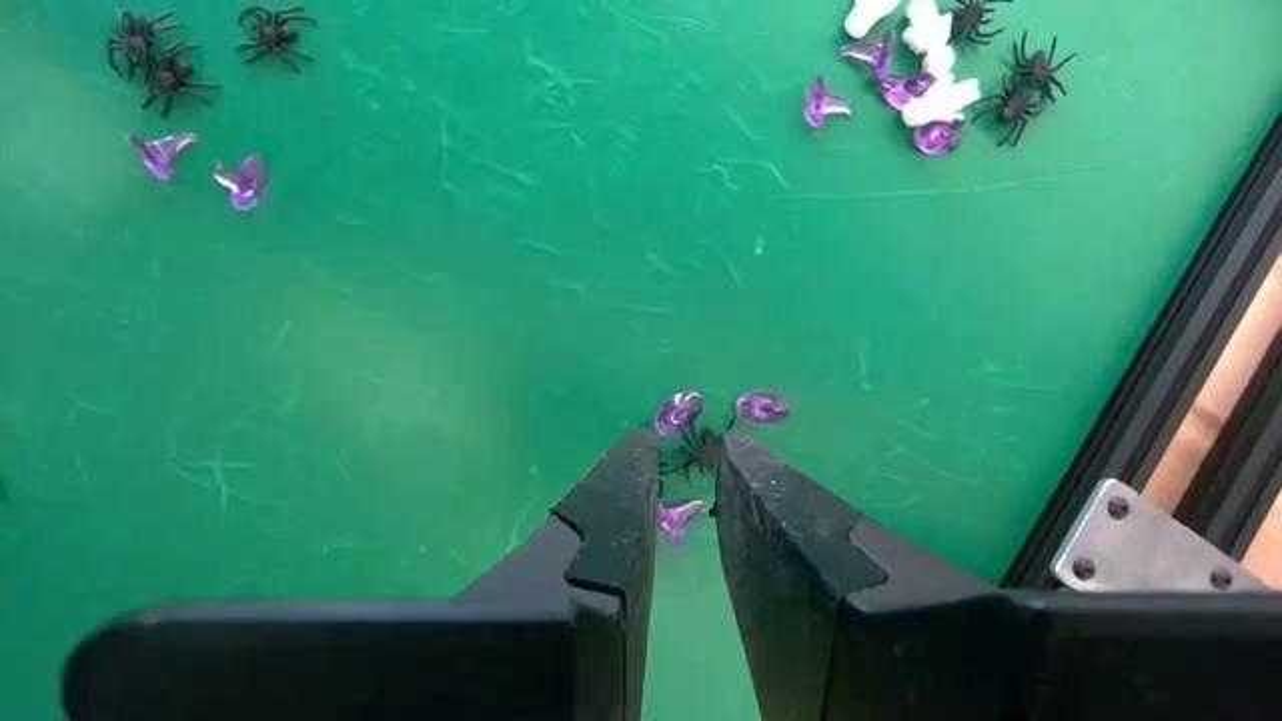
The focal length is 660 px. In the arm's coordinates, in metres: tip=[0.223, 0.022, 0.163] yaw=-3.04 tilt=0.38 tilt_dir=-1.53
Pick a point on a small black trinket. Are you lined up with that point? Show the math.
Small black trinket: pixel (696, 451)
Where the gripper would land: (648, 409)
Gap right in the image: about 0.021 m
Gap up in the image: about -0.019 m
Image right, in the arm's axes = (cos(yaw), sin(yaw)) = (cos(-3.04), sin(-3.04)) = (-0.995, -0.101)
Image up, in the arm's axes = (-sin(yaw), cos(yaw)) = (0.101, -0.995)
Move = gap right * image right + gap up * image up = 0.021 * (-0.995, -0.101) + (-0.019) * (0.101, -0.995) = (-0.023, 0.017) m
Target = tip + move = (0.223, 0.022) + (-0.023, 0.017) = (0.200, 0.039) m
Distance to move = sqrt((-0.023)^2 + 0.017^2) = 0.029 m
Lined up (within 0.02 m)? 0.029 >= 0.02, so no
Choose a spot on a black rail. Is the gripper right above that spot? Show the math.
Black rail: pixel (1182, 381)
Where the gripper would land: (648, 409)
Gap right in the image: about 0.244 m
Gap up in the image: about 0.012 m
Image right, in the arm's axes = (cos(yaw), sin(yaw)) = (cos(-3.04), sin(-3.04)) = (-0.995, -0.101)
Image up, in the arm's axes = (-sin(yaw), cos(yaw)) = (0.101, -0.995)
Move = gap right * image right + gap up * image up = 0.244 * (-0.995, -0.101) + 0.012 * (0.101, -0.995) = (-0.242, -0.037) m
Target = tip + move = (0.223, 0.022) + (-0.242, -0.037) = (-0.019, -0.015) m
Distance to move = sqrt((-0.242)^2 + (-0.037)^2) = 0.245 m
Lined up (within 0.02 m)? 0.245 >= 0.02, so no
